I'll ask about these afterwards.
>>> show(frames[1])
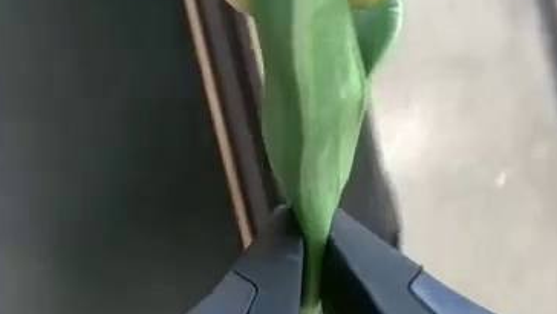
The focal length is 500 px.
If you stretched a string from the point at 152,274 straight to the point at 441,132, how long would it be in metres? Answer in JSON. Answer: {"answer_m": 1.09}
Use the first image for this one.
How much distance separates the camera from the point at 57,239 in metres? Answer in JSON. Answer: {"answer_m": 0.22}
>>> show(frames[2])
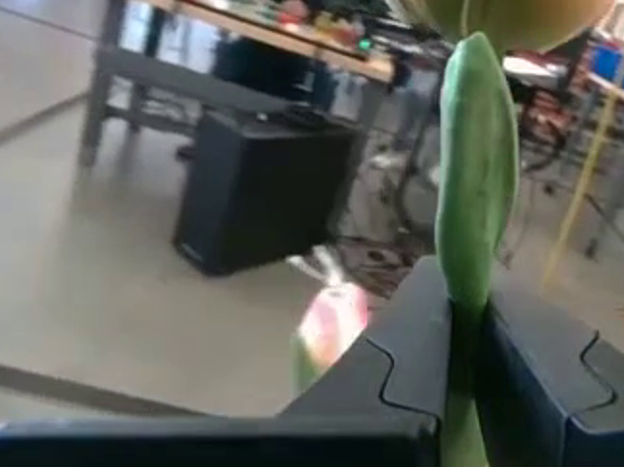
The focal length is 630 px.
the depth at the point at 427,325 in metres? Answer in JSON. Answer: {"answer_m": 0.08}
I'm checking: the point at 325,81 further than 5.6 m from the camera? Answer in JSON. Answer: {"answer": false}
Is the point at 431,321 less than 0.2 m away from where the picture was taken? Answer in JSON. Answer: {"answer": true}
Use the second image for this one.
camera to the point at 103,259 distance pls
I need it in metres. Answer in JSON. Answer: {"answer_m": 2.28}
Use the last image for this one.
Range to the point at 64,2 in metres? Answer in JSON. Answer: {"answer_m": 5.06}
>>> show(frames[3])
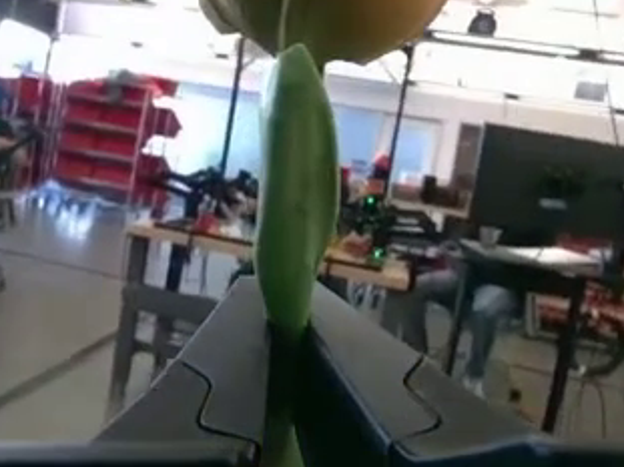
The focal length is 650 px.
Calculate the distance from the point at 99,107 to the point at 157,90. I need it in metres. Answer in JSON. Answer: {"answer_m": 0.54}
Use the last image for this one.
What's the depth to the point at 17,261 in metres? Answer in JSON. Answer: {"answer_m": 4.69}
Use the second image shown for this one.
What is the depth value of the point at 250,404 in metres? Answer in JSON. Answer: {"answer_m": 1.83}
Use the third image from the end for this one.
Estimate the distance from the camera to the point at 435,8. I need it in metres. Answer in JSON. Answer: {"answer_m": 1.24}
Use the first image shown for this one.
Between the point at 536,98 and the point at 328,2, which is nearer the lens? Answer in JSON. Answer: {"answer": "point at 328,2"}
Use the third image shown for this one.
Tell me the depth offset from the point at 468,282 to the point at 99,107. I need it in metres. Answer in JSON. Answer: {"answer_m": 2.27}
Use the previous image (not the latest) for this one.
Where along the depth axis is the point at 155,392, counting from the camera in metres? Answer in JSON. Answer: {"answer_m": 1.79}
